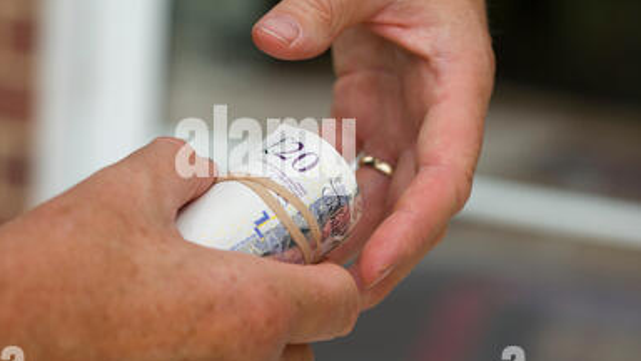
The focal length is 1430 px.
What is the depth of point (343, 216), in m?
0.548
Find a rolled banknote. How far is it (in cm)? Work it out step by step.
Pixel: (261, 221)
Endpoints: (181, 233), (353, 174)
Span in the image = √((353 − 181)² + (233 − 174)²) = 182 px
True span ≈ 6.8 cm
Depth = focal length × true span ÷ span in the image = 1430 × 6.8 ÷ 182 = 53.4 cm
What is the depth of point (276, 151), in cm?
54.2
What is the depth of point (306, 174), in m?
0.533
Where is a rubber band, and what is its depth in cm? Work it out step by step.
Pixel: (281, 213)
Endpoints: (229, 174), (319, 246)
Span in the image = √((319 − 229)² + (246 − 174)²) = 115 px
True span ≈ 4.2 cm
Depth = focal length × true span ÷ span in the image = 1430 × 4.2 ÷ 115 = 52.2 cm
